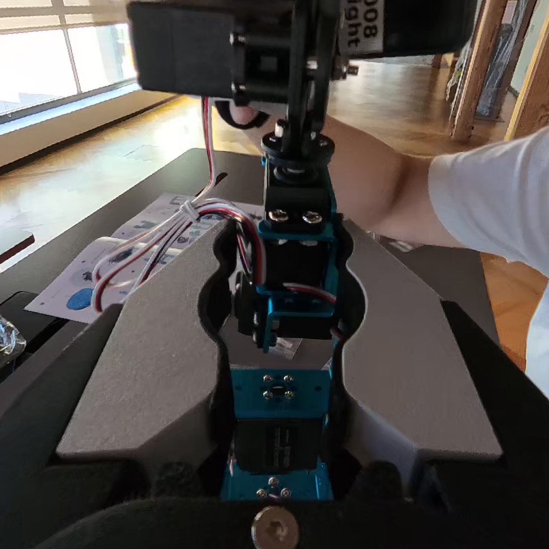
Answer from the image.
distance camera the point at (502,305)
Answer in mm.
2214 mm
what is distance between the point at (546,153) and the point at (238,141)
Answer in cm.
447.3 cm
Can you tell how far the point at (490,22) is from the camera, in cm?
384.8 cm
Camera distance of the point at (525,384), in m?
0.073 m
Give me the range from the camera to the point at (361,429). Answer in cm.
7.0 cm
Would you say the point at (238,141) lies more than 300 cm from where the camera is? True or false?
True
